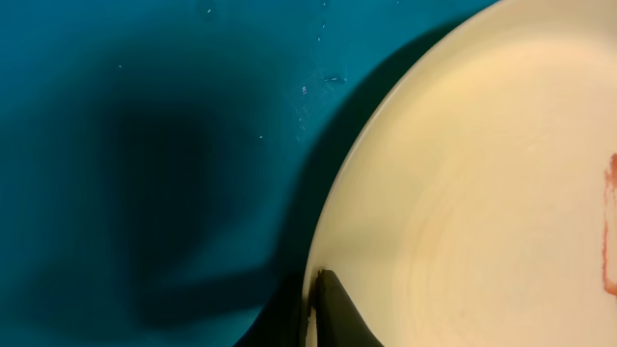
The end effector points straight at the top white plate seen at (457, 241) after shifting 51 millimeters to the right and 5 millimeters up.
The axial distance from the jaws to the top white plate seen at (457, 241) is 14 millimeters.
